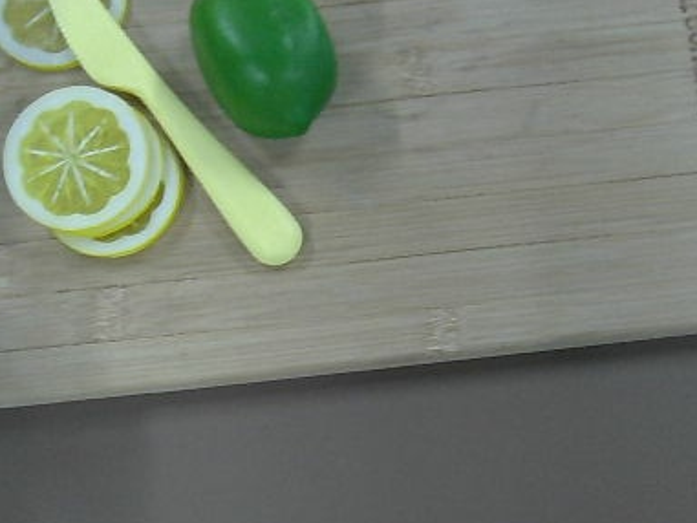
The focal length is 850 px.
the yellow slice @ column 83, row 156 physical width:
61 millimetres
